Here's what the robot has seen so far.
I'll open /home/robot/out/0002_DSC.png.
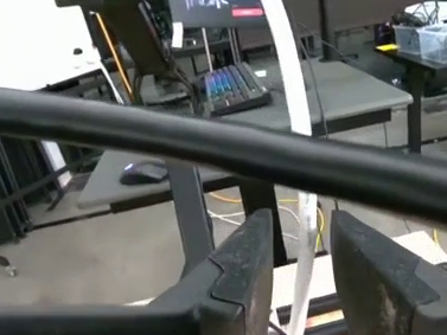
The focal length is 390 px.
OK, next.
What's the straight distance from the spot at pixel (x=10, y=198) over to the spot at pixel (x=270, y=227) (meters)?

about 2.84 meters

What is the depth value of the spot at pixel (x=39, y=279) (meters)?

about 2.22 meters

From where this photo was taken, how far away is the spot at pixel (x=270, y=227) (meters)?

about 0.10 meters

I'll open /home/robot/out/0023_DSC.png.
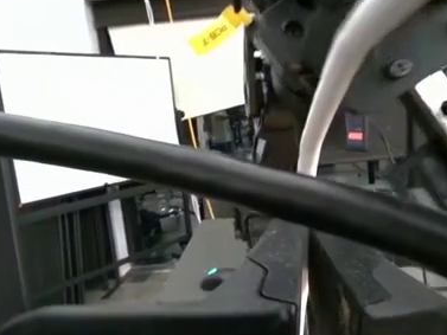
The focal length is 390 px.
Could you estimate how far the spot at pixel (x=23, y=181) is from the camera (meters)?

about 2.35 meters

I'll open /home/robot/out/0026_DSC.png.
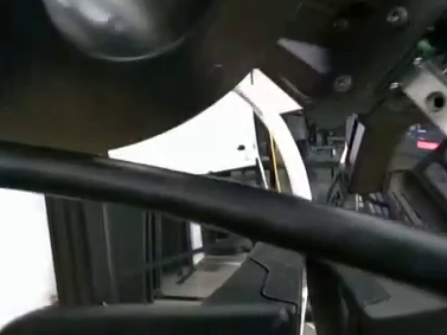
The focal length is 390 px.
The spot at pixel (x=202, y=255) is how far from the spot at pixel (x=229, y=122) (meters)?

about 1.24 meters

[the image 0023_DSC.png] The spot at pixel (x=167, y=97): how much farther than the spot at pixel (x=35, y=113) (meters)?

about 0.66 meters

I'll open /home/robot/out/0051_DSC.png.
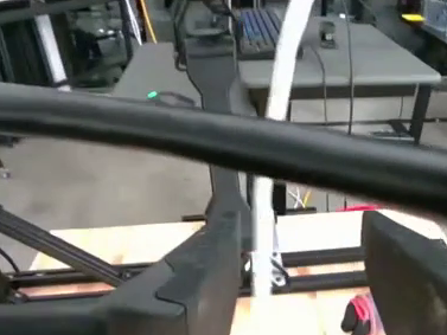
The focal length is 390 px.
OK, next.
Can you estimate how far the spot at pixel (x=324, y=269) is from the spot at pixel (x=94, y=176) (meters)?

about 1.90 meters

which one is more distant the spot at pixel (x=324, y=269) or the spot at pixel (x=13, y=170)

the spot at pixel (x=13, y=170)

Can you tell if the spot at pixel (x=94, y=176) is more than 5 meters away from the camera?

no

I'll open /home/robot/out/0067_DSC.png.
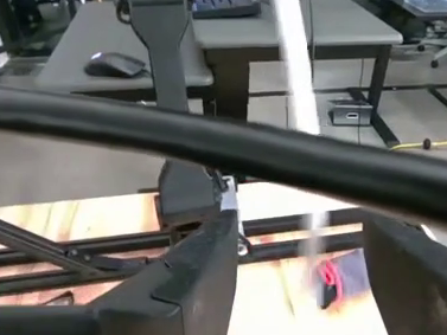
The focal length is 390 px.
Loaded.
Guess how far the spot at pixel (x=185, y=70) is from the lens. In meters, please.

about 0.83 meters

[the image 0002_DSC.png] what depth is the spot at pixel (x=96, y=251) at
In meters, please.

about 2.33 meters

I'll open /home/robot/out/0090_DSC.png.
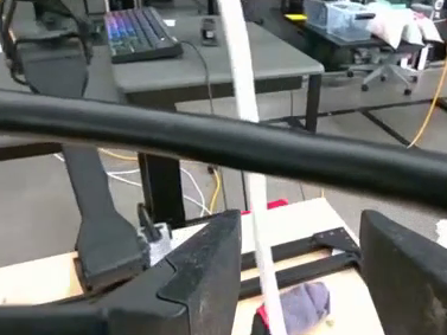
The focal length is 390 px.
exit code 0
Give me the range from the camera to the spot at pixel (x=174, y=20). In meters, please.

about 1.18 meters

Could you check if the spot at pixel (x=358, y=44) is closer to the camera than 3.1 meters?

yes

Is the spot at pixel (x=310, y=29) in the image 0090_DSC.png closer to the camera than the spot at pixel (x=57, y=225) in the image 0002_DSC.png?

yes

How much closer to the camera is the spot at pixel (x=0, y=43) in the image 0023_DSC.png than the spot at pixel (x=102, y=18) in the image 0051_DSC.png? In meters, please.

0.79 meters

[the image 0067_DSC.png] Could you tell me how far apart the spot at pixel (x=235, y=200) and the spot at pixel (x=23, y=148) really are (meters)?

about 1.88 meters

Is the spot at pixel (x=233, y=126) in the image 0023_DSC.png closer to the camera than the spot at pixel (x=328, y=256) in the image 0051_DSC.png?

no

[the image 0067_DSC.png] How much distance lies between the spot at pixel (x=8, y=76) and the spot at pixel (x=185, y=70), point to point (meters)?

about 2.53 meters

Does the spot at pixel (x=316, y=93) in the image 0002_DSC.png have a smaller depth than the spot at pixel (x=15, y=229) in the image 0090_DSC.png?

yes

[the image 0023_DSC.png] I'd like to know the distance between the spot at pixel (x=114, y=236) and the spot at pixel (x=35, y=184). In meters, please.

about 0.87 meters

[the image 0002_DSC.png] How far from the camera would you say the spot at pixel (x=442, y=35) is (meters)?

about 1.77 meters

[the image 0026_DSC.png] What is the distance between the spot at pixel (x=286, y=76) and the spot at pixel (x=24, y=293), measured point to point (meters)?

about 3.06 meters

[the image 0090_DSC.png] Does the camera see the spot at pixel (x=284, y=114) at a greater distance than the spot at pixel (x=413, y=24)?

yes

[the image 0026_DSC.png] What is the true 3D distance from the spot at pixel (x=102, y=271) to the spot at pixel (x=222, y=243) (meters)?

about 1.16 meters

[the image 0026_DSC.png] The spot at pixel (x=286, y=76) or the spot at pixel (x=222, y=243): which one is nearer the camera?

the spot at pixel (x=286, y=76)

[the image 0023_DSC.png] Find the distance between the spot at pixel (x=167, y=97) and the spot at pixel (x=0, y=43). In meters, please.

about 1.12 meters

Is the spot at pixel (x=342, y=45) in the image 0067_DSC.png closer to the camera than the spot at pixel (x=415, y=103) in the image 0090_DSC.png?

yes

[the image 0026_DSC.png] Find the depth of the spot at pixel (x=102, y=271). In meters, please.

about 2.57 meters

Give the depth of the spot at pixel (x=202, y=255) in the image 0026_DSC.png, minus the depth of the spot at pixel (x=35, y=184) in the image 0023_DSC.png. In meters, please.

1.02 meters

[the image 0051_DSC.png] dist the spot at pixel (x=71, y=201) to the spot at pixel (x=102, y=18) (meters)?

about 2.00 meters

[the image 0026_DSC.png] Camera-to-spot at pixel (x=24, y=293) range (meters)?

about 2.74 meters

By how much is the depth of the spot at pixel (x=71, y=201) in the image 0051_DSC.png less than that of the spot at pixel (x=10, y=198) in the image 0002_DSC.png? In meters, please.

0.48 meters

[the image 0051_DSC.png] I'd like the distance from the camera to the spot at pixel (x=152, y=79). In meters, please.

about 1.04 meters

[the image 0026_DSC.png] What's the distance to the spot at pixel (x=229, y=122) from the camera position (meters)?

about 2.94 meters

